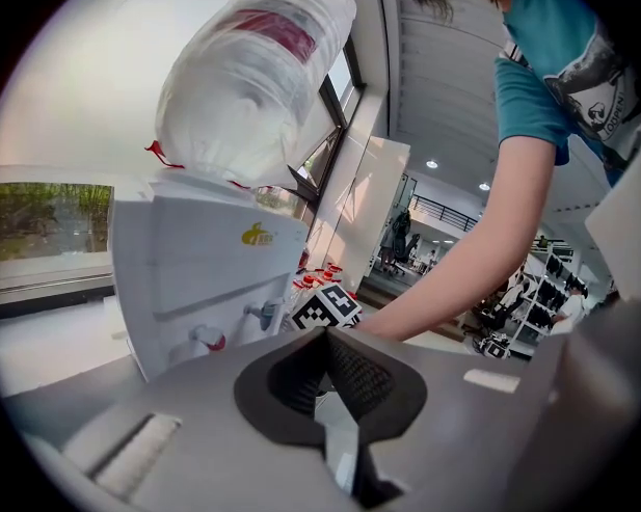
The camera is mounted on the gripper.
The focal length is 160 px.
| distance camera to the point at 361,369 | 0.071 meters. |
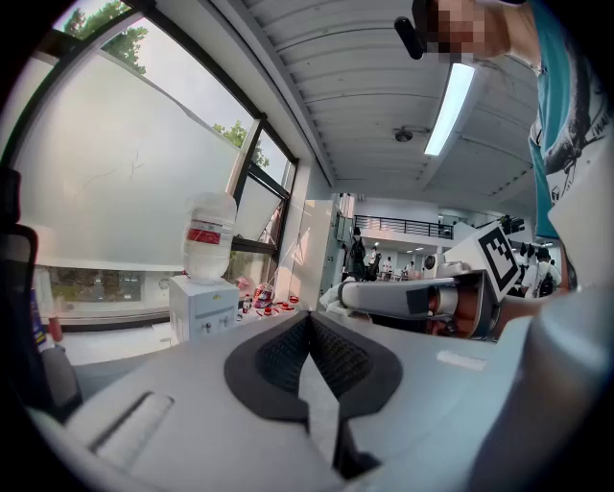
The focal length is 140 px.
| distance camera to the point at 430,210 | 5.365 meters. |
